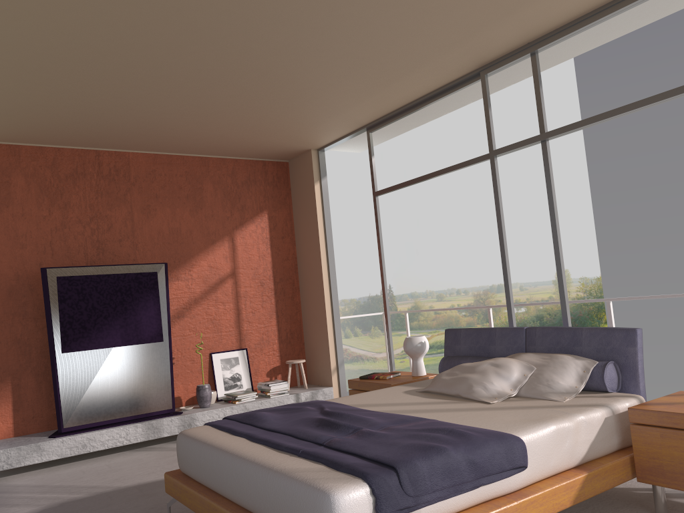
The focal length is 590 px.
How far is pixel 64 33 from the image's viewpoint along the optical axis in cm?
384

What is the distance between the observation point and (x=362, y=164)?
79.9ft

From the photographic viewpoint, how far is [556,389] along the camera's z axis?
358cm

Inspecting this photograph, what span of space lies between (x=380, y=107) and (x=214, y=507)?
4.14m

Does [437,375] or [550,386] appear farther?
[437,375]

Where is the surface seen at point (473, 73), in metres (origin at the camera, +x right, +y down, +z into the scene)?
(1.15, -1.59, 5.16)

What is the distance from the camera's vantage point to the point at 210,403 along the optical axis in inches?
251

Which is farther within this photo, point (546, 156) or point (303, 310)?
point (303, 310)

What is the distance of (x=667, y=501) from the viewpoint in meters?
3.29

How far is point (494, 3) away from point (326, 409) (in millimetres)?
2886

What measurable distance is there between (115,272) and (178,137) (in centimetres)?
156

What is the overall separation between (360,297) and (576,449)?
826 inches

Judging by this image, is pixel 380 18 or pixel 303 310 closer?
pixel 380 18

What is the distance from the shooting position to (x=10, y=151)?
593 centimetres

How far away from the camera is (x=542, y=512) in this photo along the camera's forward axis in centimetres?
273

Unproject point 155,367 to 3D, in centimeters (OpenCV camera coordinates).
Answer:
(-189, 113, 603)

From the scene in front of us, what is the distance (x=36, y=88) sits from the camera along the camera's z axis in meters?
4.67

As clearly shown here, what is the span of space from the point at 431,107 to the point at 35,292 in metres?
4.40

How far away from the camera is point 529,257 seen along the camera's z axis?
2346 centimetres

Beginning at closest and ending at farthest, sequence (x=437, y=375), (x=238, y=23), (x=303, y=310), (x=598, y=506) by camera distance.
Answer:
(x=598, y=506) → (x=238, y=23) → (x=437, y=375) → (x=303, y=310)

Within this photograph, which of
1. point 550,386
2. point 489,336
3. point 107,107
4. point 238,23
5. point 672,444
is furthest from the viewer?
point 107,107

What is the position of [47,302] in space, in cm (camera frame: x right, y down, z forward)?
(-279, 43, 560)

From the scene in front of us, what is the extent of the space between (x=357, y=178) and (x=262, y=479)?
2212cm
